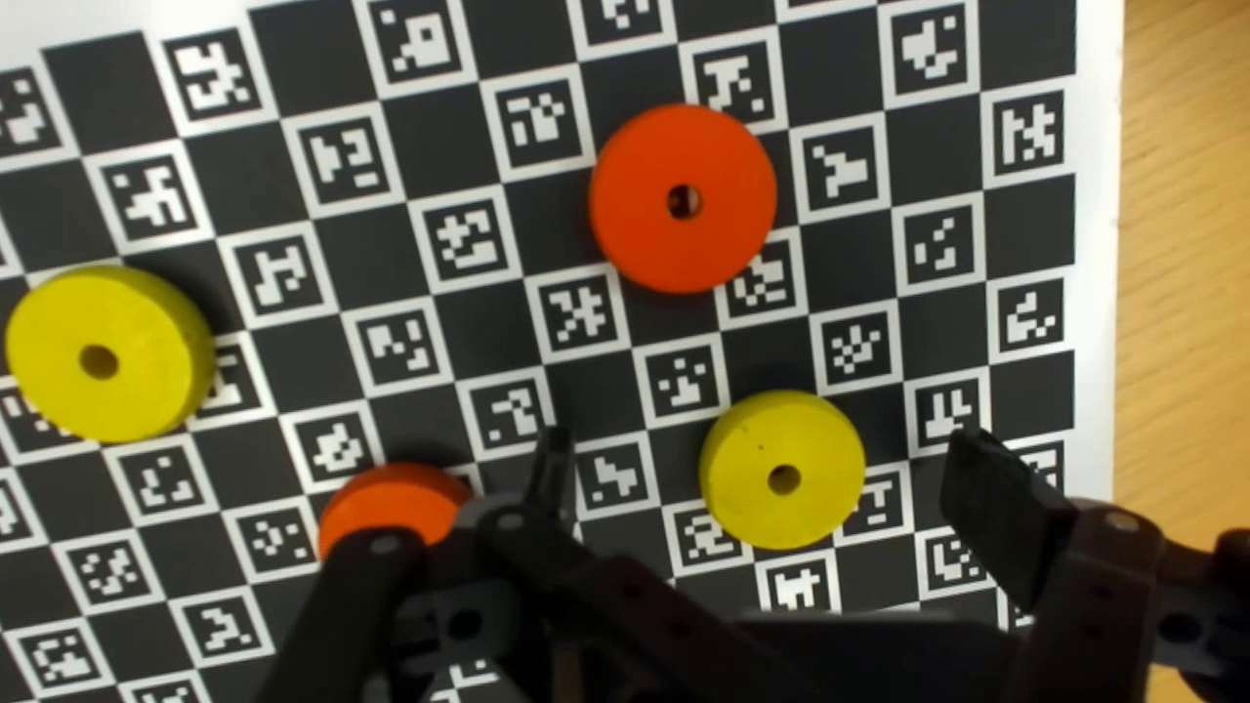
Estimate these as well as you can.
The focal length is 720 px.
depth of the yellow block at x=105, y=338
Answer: 14.2 centimeters
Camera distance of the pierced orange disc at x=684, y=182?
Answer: 13.9 centimeters
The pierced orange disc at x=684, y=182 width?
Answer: 3.6 centimeters
